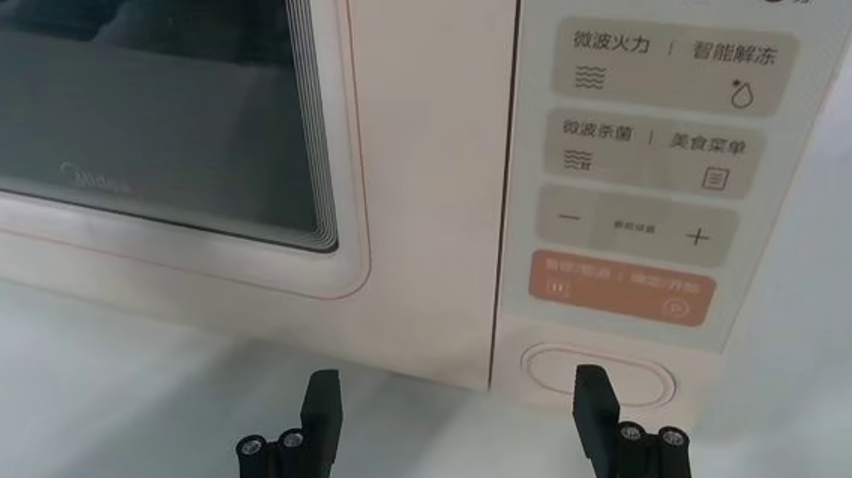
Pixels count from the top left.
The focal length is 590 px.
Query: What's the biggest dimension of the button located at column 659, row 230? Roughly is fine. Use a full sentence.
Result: Along its longest axis, the button located at column 659, row 230 measures 0.06 m.
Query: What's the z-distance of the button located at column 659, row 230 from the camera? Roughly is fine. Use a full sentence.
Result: From the lens, the button located at column 659, row 230 is about 0.18 m away.
